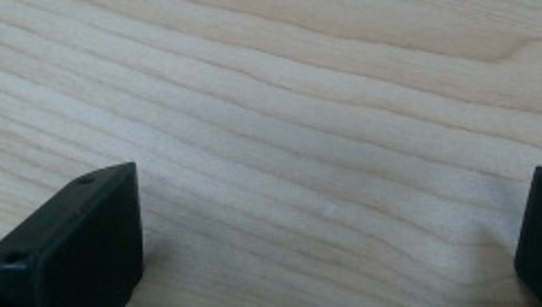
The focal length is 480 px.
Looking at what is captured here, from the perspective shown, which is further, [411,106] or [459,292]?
[411,106]

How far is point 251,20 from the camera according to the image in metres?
0.135

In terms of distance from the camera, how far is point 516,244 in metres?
0.101

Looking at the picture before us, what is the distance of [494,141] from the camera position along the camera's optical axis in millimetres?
114

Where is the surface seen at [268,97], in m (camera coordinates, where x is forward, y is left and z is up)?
(0.122, 0.000, 0.014)

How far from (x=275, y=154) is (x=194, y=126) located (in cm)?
2.2

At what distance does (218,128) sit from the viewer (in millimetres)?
118

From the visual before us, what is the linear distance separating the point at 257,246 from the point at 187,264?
1.5 cm

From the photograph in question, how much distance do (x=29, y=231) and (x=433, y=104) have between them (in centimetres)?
9.4

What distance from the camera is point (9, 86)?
126 millimetres

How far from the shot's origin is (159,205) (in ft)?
0.355

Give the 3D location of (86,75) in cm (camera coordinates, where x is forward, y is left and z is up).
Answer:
(12.7, 4.8, 2.0)

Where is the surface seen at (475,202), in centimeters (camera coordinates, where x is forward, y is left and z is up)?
(10.6, -4.6, -1.1)

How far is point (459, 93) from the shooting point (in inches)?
4.77

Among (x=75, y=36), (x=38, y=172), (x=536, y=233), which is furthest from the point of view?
(x=75, y=36)

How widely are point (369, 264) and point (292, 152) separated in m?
0.032

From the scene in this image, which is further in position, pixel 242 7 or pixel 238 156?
pixel 242 7

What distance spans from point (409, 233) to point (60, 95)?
93 mm

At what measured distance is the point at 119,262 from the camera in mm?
80

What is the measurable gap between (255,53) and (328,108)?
0.026 m

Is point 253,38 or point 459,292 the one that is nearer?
point 459,292

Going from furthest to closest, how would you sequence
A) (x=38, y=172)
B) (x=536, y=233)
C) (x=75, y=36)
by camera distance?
(x=75, y=36), (x=38, y=172), (x=536, y=233)

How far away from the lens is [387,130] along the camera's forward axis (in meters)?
0.116
